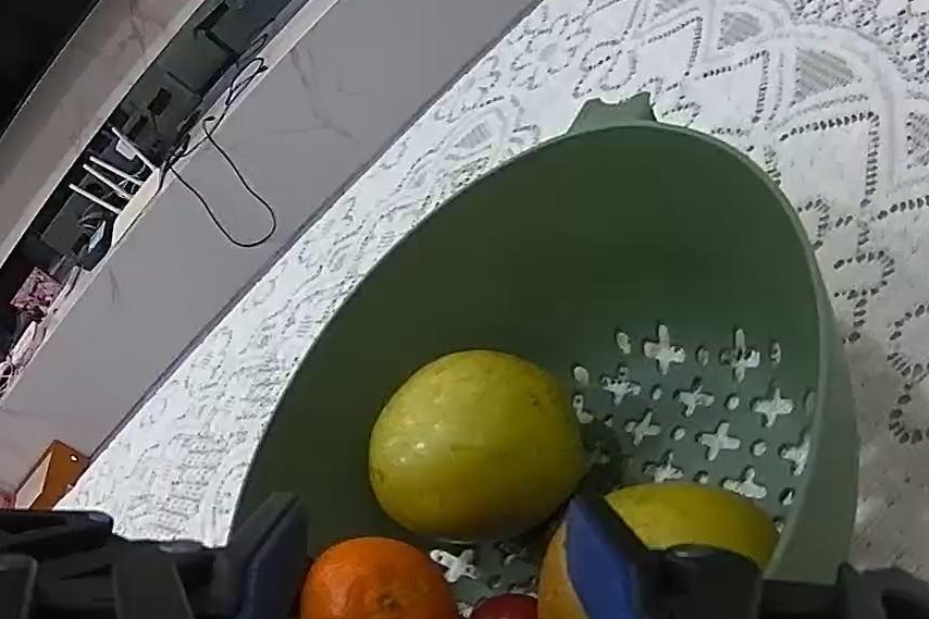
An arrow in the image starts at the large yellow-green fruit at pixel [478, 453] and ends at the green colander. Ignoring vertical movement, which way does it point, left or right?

right

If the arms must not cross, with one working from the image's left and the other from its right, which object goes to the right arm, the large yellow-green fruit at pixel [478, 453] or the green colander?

the green colander

